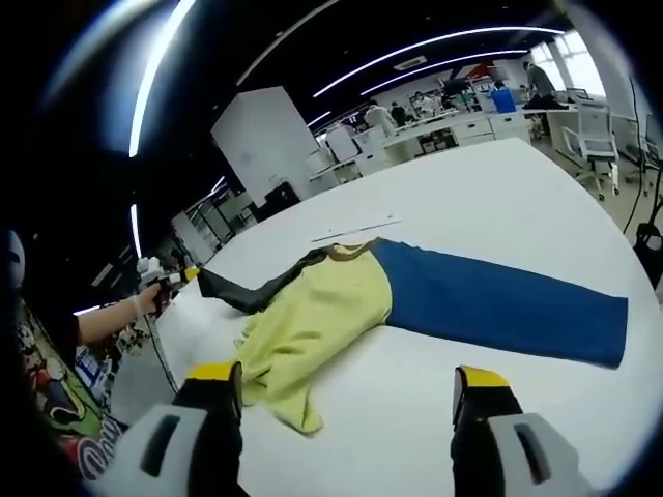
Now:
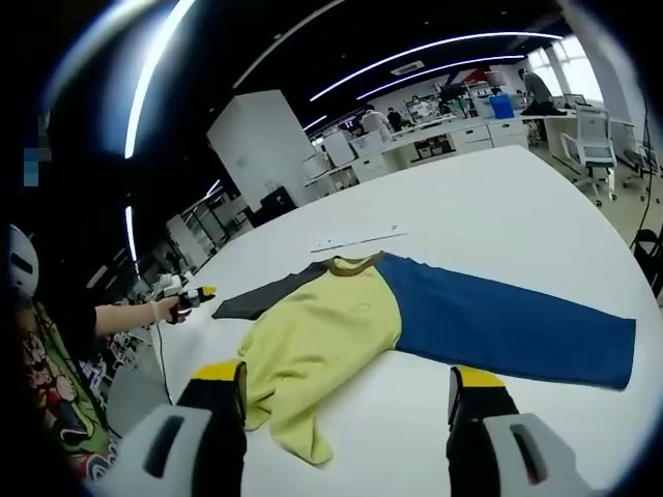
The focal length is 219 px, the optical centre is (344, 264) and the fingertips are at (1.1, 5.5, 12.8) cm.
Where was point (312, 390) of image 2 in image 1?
[306, 364]
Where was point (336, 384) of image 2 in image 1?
[328, 357]
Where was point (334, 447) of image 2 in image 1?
[325, 416]
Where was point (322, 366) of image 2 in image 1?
[317, 341]
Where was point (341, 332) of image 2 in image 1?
[335, 310]
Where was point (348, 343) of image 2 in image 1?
[341, 319]
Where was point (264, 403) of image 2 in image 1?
[261, 378]
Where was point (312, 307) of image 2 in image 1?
[310, 289]
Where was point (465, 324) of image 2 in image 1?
[454, 301]
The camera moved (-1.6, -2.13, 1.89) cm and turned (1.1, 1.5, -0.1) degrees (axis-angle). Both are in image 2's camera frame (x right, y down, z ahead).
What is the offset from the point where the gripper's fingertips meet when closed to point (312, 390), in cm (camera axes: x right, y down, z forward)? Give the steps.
In image 1: (306, 364)
Lens distortion: too large to triangulate
Estimated depth ≈ 21.8 cm
Right of the camera ≈ -3.7 cm
Down from the camera ≈ 14.5 cm
Offset = (right, down, depth) - fingertips = (-3.7, 14.5, 21.8) - (1.1, 5.5, 12.8) = (-4.8, 9.0, 9.0) cm
Would the fingertips close on that exact spot? no
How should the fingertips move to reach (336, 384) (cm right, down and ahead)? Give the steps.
In image 1: (328, 357)
Lens distortion: too large to triangulate
Estimated depth ≈ 22.2 cm
Right of the camera ≈ -1.0 cm
Down from the camera ≈ 13.8 cm
Offset = (right, down, depth) - fingertips = (-1.0, 13.8, 22.2) - (1.1, 5.5, 12.8) = (-2.1, 8.3, 9.4) cm
Would the fingertips close on that exact spot? no
